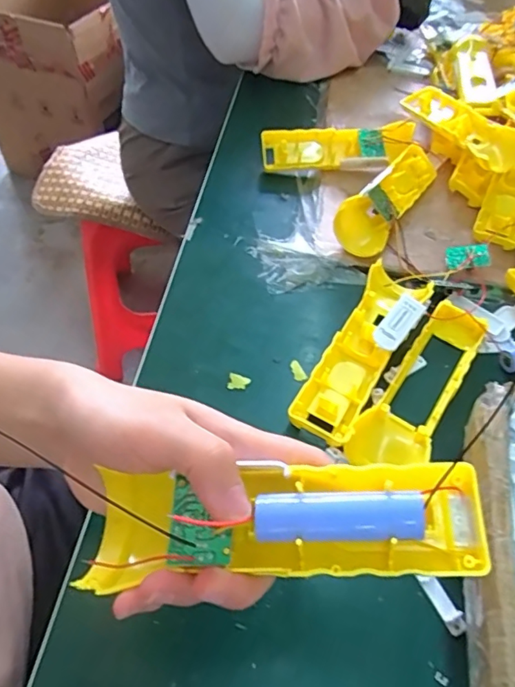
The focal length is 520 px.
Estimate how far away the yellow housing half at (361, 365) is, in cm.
39.4
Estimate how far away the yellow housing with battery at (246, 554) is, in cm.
21.7
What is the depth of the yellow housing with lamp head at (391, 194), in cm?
49.4
